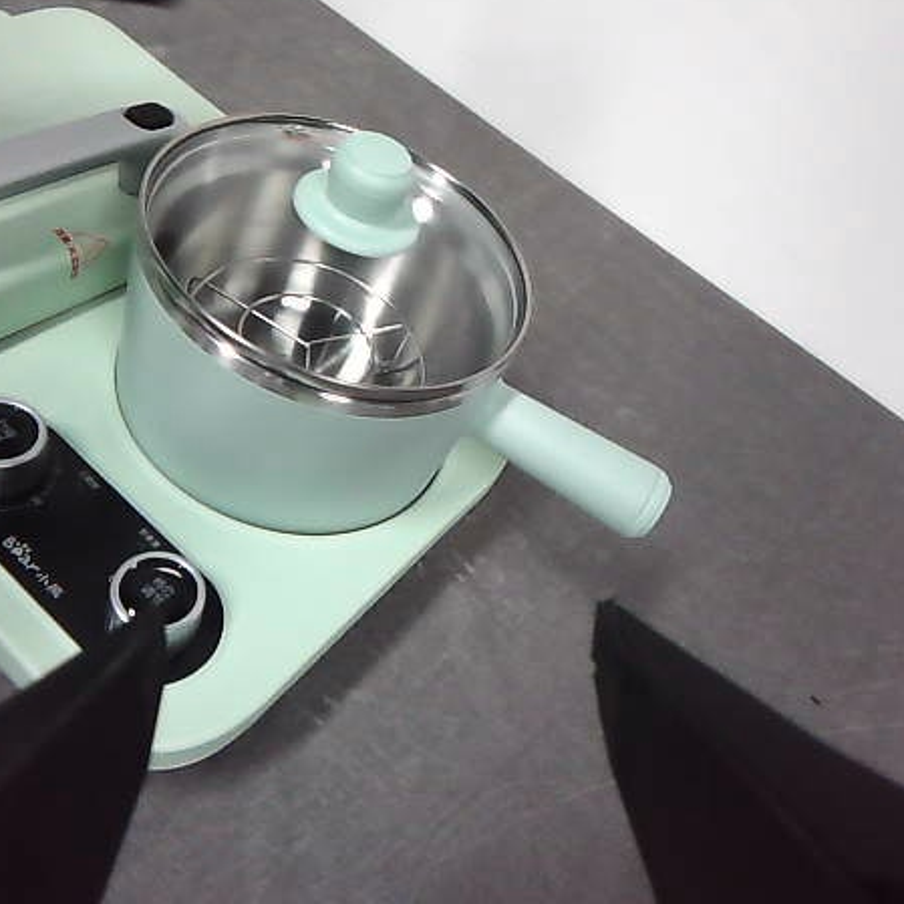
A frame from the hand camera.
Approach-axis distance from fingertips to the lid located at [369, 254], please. The lid located at [369, 254] is 22.4 cm ahead.
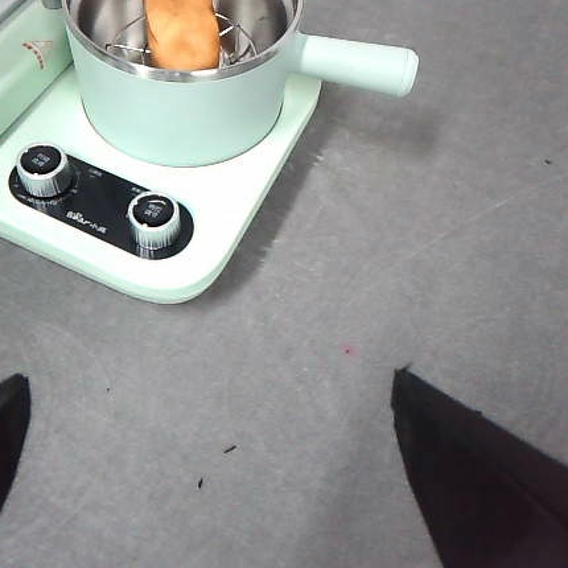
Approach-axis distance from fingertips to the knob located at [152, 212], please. The knob located at [152, 212] is 25.8 cm ahead.
